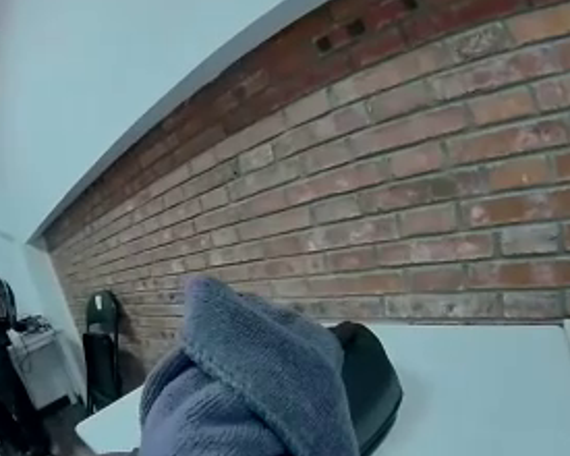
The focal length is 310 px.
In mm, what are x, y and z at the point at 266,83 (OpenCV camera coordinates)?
(-32, -357, 787)

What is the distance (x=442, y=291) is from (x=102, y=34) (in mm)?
1174

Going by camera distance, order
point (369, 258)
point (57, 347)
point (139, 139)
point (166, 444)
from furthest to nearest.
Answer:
point (57, 347) → point (139, 139) → point (369, 258) → point (166, 444)

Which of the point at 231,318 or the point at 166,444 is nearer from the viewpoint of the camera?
the point at 166,444

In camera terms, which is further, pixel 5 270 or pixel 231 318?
pixel 5 270

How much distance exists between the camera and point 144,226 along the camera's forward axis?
46.34 inches

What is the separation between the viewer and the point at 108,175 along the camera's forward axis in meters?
1.243

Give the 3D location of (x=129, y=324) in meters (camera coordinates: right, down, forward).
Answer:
(-0.799, 0.495, 1.438)

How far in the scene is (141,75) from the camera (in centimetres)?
80.3

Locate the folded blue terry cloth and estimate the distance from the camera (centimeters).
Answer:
(235, 384), 8.7 centimeters

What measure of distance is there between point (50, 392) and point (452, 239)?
9.080 ft

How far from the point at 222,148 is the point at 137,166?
43.9 centimetres

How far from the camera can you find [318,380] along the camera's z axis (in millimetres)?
98

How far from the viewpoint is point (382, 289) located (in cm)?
73.1

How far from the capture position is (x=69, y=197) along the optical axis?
4.300 ft

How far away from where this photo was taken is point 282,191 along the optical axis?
82.6cm

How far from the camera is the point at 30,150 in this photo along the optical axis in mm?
1374

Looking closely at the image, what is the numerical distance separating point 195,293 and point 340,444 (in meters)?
0.073
